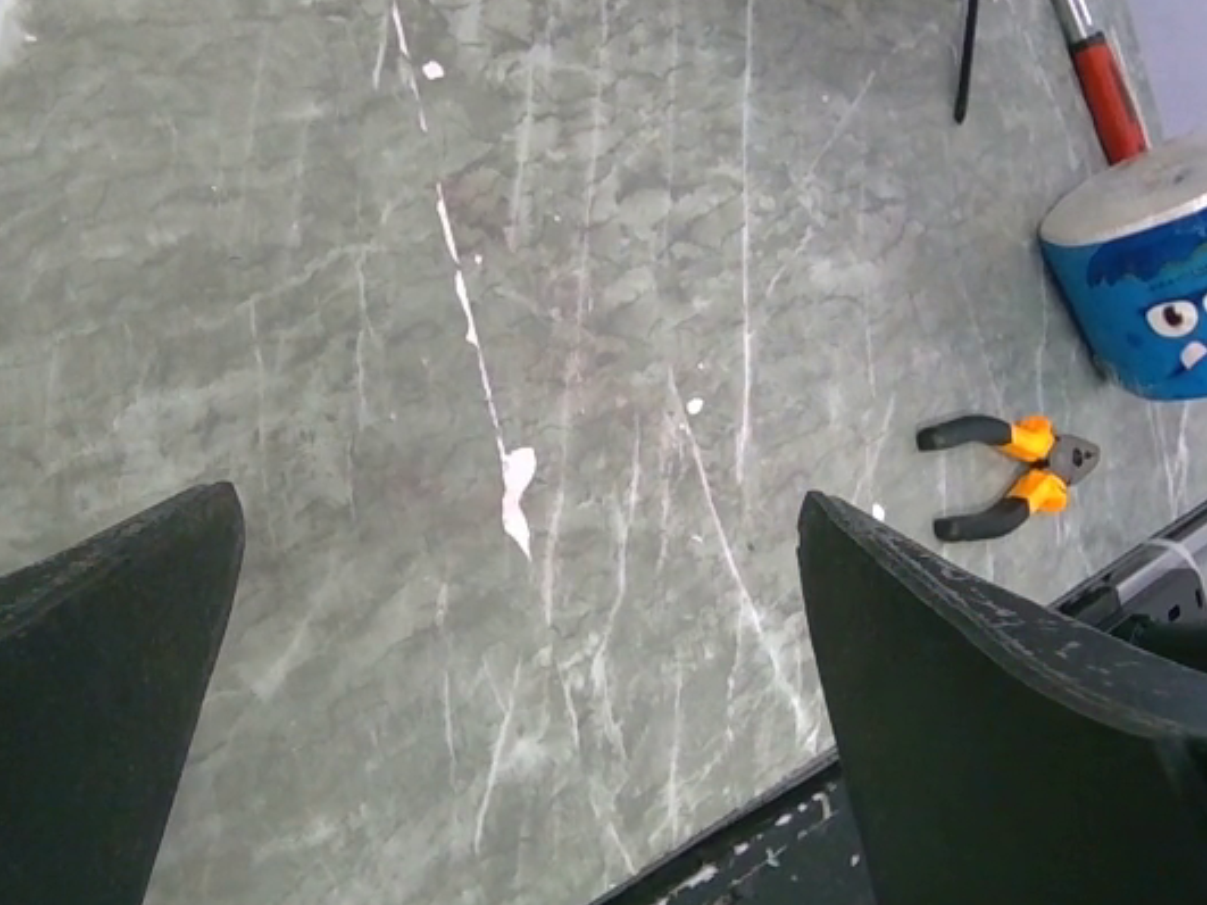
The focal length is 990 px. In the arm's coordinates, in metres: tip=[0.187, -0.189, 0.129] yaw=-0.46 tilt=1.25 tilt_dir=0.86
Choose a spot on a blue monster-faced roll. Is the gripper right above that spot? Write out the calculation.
Blue monster-faced roll: at (1194, 262)
Spot straight below the gripper: (229, 568)
Gap right in the picture ≈ 0.409 m
Gap up in the picture ≈ 0.165 m
Picture right, in the arm's axes = (cos(yaw), sin(yaw)) = (cos(-0.46), sin(-0.46)) = (0.896, -0.444)
Picture up, in the arm's axes = (-sin(yaw), cos(yaw)) = (0.444, 0.896)
Move = gap right × picture right + gap up × picture up = 0.409 × (0.896, -0.444) + 0.165 × (0.444, 0.896) = (0.440, -0.034) m
Target = tip + move = (0.187, -0.189) + (0.440, -0.034) = (0.627, -0.223) m
Length of the move = √(0.440² + (-0.034)²) = 0.441 m
Lined up (within 0.02 m)? 0.441 ≥ 0.02, so no
